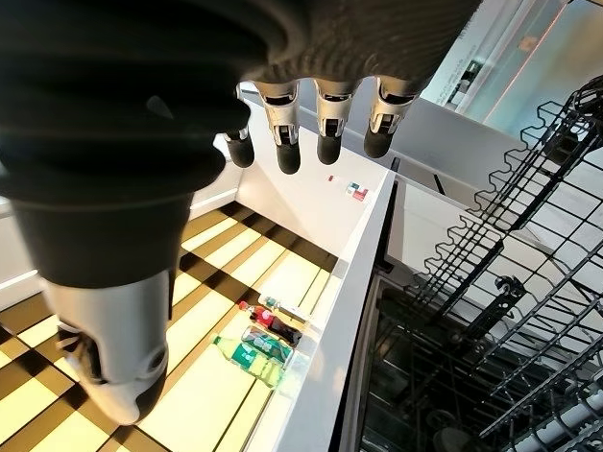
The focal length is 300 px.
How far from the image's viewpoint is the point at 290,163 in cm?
20.3

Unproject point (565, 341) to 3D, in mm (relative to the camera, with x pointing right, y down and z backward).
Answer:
(399, 175, -464)

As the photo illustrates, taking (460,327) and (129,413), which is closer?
(129,413)

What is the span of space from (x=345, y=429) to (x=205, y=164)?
0.31 meters

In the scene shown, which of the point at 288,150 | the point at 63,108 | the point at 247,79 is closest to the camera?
the point at 63,108

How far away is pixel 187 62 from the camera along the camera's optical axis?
0.06 meters

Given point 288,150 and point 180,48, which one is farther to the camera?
point 288,150

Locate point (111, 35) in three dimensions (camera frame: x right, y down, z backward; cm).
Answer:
(-2.8, -2.8, -4.5)

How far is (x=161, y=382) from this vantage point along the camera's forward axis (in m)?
0.08

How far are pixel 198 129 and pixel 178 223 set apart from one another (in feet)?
0.07

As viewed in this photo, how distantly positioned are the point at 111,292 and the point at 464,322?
64.3 cm

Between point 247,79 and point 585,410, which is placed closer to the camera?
point 247,79

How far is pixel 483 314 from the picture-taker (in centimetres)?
55.5

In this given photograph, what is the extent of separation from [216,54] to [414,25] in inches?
1.94

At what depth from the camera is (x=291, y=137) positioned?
0.604ft

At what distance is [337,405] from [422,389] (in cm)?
25.4

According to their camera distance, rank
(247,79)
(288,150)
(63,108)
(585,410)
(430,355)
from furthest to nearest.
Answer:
(430,355)
(585,410)
(288,150)
(247,79)
(63,108)

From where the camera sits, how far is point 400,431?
389 mm

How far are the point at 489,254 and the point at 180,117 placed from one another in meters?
0.57

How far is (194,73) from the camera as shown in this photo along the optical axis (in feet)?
0.19

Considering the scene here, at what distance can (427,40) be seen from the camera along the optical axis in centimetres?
8.2

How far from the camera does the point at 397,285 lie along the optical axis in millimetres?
615

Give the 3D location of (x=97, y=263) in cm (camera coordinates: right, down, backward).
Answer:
(-3.9, 0.7, -5.6)
